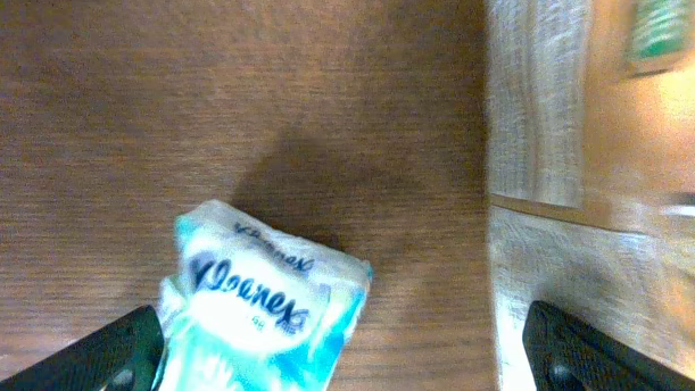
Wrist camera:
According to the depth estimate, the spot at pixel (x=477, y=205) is 11.7 cm from the camera.
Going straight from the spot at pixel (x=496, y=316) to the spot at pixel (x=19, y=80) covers 17.9 cm.
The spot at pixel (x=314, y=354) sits 9.3 cm from the camera.
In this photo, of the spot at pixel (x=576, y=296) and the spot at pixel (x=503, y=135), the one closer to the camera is the spot at pixel (x=576, y=296).
